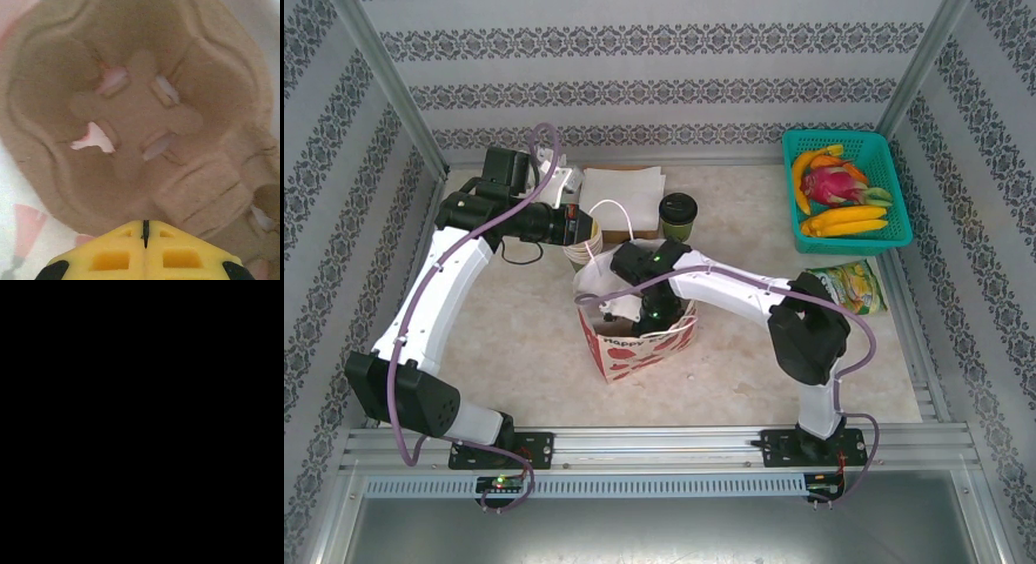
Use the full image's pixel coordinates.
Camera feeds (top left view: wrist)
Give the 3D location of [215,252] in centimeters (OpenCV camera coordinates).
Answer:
(2.1, 3.1, 6.6)

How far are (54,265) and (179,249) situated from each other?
1.34 inches

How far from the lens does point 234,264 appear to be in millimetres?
60

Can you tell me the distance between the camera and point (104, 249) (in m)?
0.070

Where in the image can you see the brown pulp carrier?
(126, 114)

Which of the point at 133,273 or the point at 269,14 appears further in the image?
the point at 269,14

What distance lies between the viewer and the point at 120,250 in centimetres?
7.0

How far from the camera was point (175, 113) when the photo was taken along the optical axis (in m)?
0.144

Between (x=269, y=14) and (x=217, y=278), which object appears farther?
(x=269, y=14)

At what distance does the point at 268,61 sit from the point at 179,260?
112 millimetres

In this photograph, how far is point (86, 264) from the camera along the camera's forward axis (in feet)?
0.207

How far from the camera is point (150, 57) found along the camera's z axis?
140 millimetres

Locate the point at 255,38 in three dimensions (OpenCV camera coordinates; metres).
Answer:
(0.061, -0.054, 0.128)

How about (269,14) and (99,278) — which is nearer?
(99,278)

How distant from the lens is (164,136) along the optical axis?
5.82 inches

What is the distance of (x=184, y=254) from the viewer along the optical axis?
7.0 cm

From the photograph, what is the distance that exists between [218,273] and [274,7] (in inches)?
5.04
